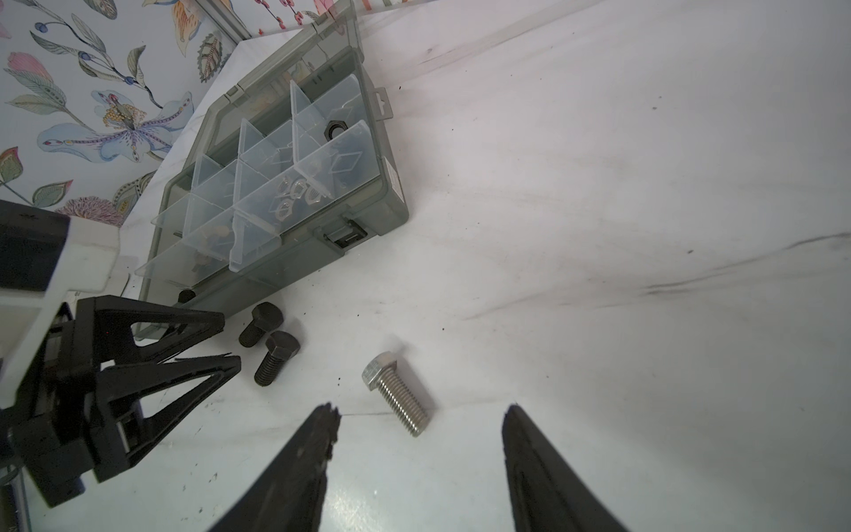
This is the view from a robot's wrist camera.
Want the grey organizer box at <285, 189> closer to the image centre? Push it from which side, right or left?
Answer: Left.
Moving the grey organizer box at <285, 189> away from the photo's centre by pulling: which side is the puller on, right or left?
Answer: Left.
